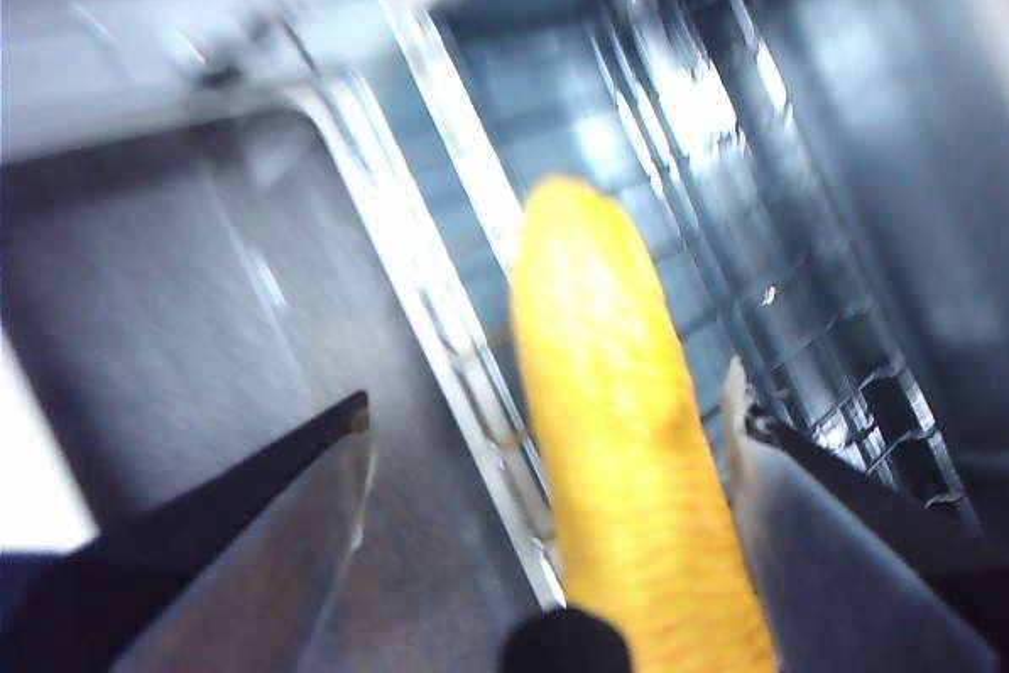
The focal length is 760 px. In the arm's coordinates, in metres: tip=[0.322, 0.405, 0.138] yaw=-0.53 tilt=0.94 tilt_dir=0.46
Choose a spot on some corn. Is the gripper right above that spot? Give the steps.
Corn: at (617, 455)
Where the gripper would land: (553, 411)
Offset right in the picture ≈ 0.005 m
Offset up in the picture ≈ -0.008 m
Picture right, in the arm's axes = (cos(yaw), sin(yaw)) = (cos(-0.53), sin(-0.53)) = (0.863, -0.506)
Picture up, in the arm's axes = (-sin(yaw), cos(yaw)) = (0.506, 0.863)
Move = offset right · picture right + offset up · picture up = 0.005 · (0.863, -0.506) + (-0.008) · (0.506, 0.863) = (0.000, -0.009) m
Target = tip + move = (0.322, 0.405) + (0.000, -0.009) = (0.322, 0.396) m
Length of the move = √(0.000² + (-0.009)²) = 0.009 m
Lined up (within 0.02 m)? 0.009 < 0.02, so yes
